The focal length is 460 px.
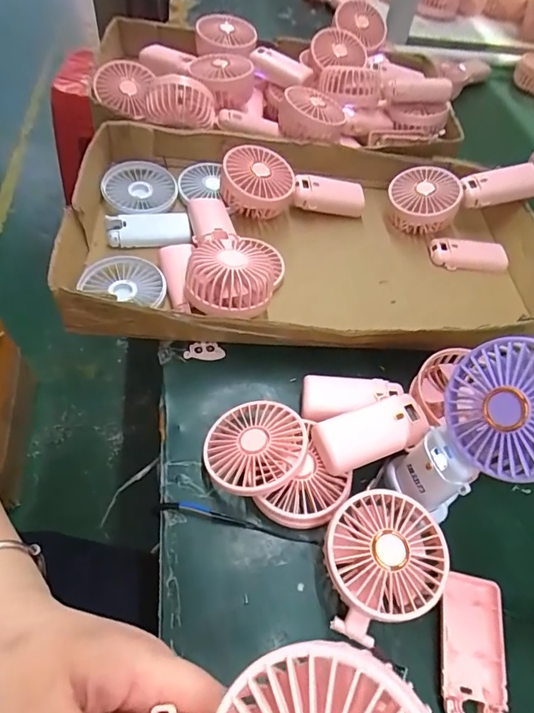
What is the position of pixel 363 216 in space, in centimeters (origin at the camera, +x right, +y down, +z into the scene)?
(12.8, -18.4, 61.1)

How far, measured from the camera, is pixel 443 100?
0.67 metres

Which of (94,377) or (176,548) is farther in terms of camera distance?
(94,377)

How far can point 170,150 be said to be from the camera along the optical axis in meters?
0.59

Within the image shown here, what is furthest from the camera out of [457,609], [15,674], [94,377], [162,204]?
[94,377]

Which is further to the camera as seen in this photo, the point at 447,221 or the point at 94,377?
the point at 94,377

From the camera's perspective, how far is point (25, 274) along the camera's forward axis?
129.3 cm

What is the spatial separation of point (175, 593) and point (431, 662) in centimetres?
19.2

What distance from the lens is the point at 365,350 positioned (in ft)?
1.57

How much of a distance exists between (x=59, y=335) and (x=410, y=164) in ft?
3.31

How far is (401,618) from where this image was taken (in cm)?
30.4

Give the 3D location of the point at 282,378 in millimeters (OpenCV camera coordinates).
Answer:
(15, 23, 454)

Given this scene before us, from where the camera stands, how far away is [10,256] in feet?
4.38

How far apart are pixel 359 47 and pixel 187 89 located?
12.83 inches

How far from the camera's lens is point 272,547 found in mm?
359

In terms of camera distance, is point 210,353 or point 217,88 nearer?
point 210,353

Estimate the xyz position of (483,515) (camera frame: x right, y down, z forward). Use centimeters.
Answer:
(19.0, 14.0, 39.3)

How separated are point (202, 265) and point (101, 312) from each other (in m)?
0.11

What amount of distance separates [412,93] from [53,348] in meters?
1.04

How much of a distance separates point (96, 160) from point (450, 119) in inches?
19.88

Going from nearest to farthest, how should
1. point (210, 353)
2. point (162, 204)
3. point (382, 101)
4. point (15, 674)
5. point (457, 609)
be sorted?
point (15, 674) → point (457, 609) → point (210, 353) → point (162, 204) → point (382, 101)

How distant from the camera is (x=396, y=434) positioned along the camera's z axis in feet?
1.21

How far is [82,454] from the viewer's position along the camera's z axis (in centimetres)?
113.4
